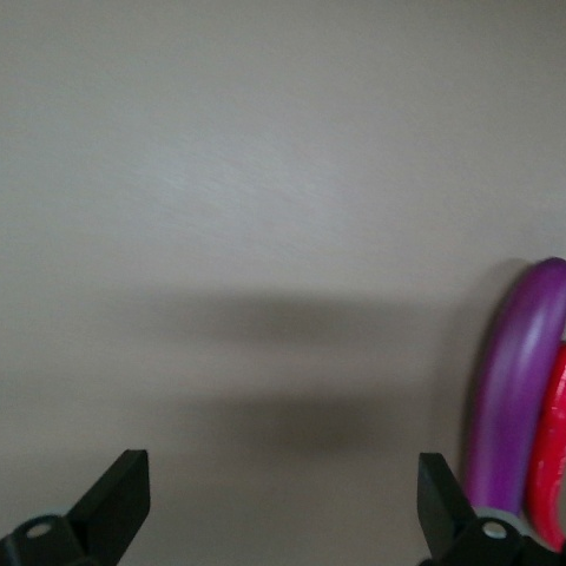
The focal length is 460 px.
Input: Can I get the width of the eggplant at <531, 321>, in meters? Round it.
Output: About 0.04 m
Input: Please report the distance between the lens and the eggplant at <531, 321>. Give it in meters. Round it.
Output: About 0.28 m
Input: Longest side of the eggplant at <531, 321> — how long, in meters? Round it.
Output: About 0.16 m
